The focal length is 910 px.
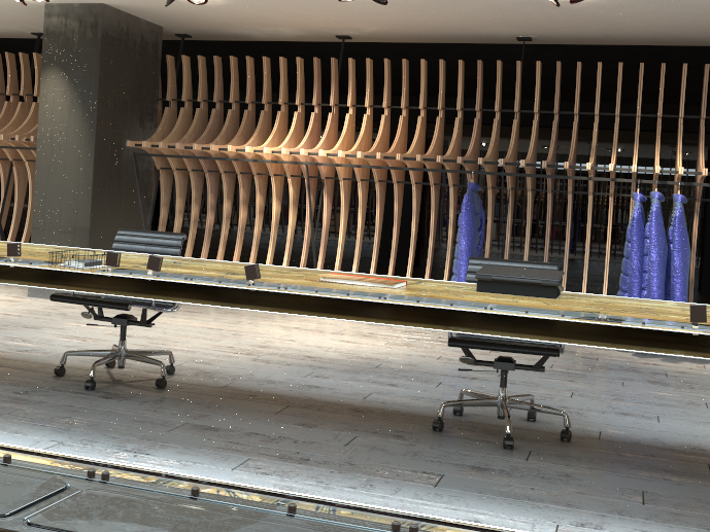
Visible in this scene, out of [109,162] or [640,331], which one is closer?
[640,331]

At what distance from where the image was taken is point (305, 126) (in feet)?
53.6

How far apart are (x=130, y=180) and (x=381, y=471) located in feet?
19.4

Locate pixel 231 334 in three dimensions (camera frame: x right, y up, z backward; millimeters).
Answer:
(-968, -538, -7192)

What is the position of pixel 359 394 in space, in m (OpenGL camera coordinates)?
(0.02, -0.74, -5.34)

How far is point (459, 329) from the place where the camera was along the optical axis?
3.45 m

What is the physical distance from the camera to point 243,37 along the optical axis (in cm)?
967

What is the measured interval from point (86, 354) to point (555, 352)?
269cm

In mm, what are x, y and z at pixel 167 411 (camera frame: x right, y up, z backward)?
(-946, -730, -4654)

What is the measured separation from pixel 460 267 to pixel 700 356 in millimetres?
4570

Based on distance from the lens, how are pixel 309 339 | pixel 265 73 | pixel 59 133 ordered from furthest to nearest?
1. pixel 265 73
2. pixel 59 133
3. pixel 309 339

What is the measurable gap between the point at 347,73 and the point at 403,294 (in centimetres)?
959

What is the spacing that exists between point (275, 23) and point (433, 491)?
6.11 metres

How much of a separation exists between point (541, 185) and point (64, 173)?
8.90 metres

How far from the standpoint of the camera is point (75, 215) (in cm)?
847

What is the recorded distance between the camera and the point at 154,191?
9802mm

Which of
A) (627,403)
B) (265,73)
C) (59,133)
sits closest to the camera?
(627,403)

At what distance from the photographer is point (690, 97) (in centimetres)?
1313

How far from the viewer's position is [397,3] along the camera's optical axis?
750 cm

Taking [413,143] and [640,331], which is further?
[413,143]

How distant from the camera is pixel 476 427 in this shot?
4.74 meters

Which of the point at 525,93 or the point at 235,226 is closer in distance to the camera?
the point at 525,93

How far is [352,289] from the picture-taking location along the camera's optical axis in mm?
3847
